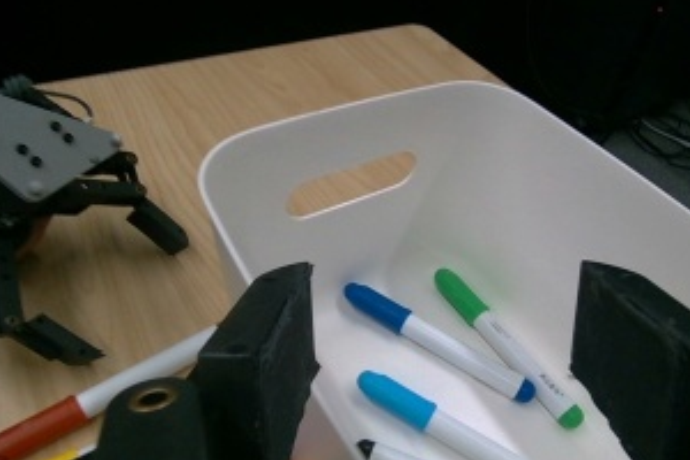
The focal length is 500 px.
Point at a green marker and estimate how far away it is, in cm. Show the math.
Pixel: (465, 302)
Opposite edges: (437, 270), (578, 425)
Span in the image = sqrt((578 - 437)^2 + (425 - 270)^2) = 210 px
Actual span: about 13.4 cm
Depth = focal length * actual span / span in the image = 500 * 13.4 / 210 = 31.9 cm
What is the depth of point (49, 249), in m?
0.341
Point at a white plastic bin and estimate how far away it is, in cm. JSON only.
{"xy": [518, 203], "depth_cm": 29.7}
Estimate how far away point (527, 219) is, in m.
0.297
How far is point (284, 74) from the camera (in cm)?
53.7
